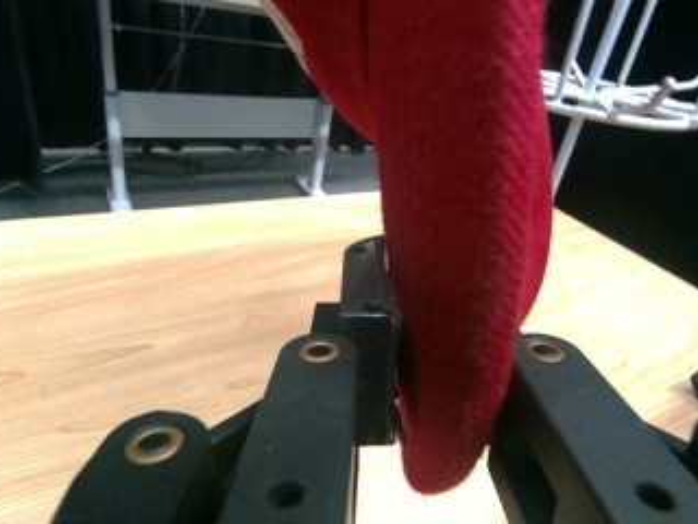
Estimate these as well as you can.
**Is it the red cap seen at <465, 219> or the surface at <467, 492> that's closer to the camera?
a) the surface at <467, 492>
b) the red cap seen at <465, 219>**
b

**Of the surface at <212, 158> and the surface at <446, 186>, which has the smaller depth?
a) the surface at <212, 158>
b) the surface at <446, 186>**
b

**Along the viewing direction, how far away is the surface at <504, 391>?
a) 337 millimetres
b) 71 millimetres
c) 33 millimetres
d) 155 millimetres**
b

